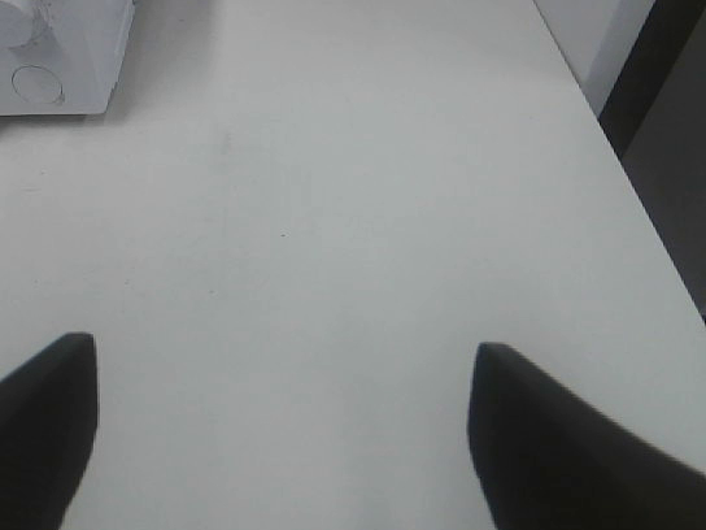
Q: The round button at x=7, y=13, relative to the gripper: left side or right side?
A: Looks like left.
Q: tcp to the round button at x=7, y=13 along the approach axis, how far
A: Estimated 0.341 meters.
